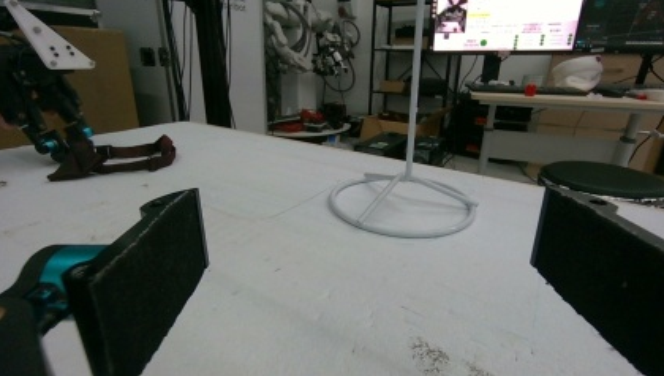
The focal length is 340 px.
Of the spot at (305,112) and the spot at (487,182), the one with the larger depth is the spot at (305,112).
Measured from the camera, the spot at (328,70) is 313 cm away.
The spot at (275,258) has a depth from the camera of 24 cm.
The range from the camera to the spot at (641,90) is 125 cm.
